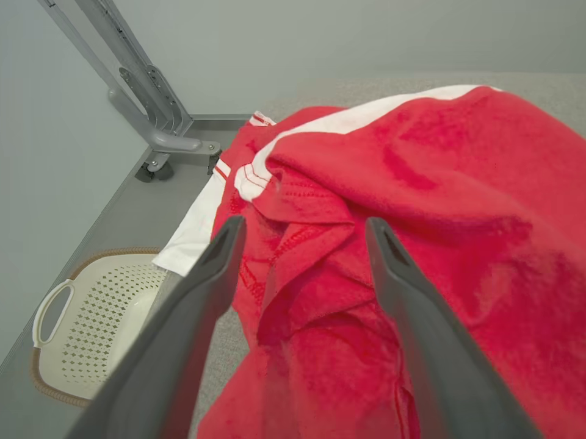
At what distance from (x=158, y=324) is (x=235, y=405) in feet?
0.334

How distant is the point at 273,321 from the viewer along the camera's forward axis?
13.1 centimetres

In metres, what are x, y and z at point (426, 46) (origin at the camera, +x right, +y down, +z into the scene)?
(0.252, -0.327, 0.539)

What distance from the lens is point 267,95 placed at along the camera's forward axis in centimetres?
75.4

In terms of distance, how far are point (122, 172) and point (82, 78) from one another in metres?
0.227

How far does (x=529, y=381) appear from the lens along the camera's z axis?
0.106 m

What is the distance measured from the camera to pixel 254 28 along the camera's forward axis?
2.006 ft

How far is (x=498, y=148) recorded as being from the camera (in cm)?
14.0

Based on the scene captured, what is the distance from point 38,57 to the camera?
1.820ft

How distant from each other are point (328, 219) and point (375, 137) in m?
0.054

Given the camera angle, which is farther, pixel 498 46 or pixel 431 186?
pixel 498 46

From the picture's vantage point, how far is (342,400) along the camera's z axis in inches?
4.85

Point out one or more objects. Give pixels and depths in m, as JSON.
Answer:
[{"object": "cream perforated basket", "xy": [89, 328], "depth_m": 0.566}]

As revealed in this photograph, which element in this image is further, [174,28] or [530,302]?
[174,28]

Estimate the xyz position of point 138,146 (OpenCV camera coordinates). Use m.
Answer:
(-0.409, -0.197, 0.788)

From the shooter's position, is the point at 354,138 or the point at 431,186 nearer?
the point at 431,186

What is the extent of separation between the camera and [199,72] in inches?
29.76

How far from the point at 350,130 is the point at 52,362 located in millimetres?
609
